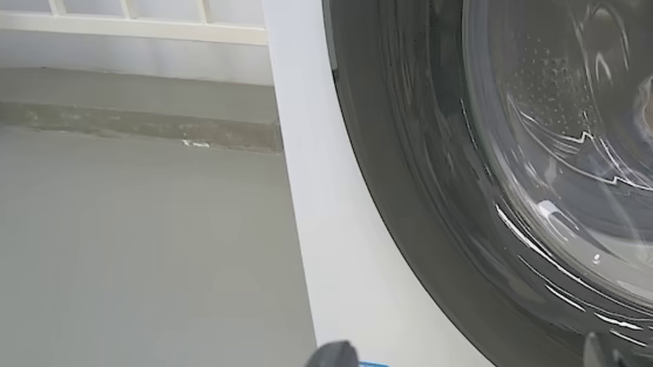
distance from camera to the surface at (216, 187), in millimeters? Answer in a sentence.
The surface at (216, 187) is at a depth of 1186 mm.

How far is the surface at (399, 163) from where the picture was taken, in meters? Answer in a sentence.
Measured from the camera, the surface at (399, 163) is 0.406 m away.

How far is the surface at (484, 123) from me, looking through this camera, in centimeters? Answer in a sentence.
In this image, the depth of the surface at (484, 123) is roughly 40.3 cm.

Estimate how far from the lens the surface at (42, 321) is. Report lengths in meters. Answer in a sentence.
The camera is separated from the surface at (42, 321) by 0.890 m.

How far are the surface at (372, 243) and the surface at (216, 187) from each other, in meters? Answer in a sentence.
The direct distance between the surface at (372, 243) and the surface at (216, 187) works out to 0.742 m.

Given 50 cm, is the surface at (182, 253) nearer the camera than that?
no

